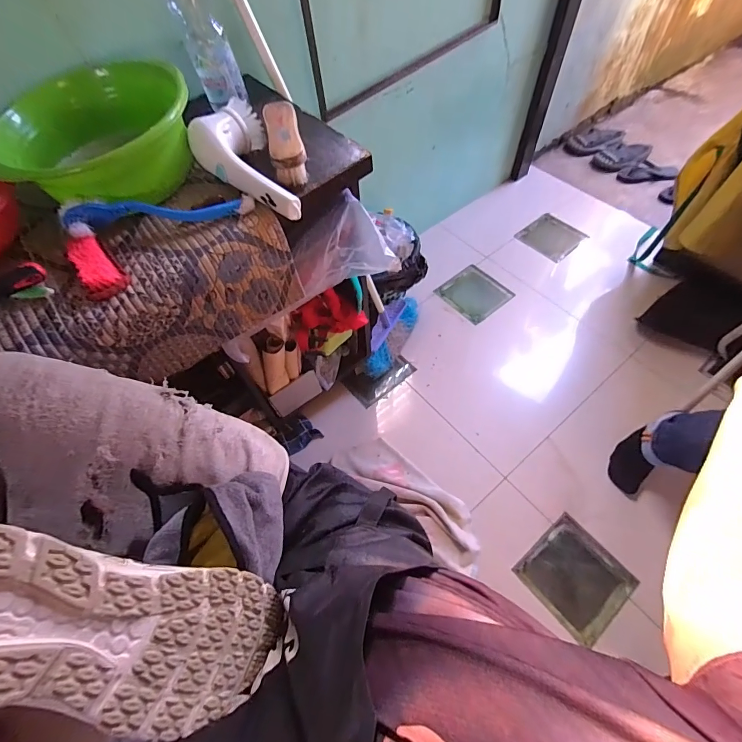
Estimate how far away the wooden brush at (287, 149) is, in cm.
57.4
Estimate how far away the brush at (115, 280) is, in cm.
52.5
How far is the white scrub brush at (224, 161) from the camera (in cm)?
56.0
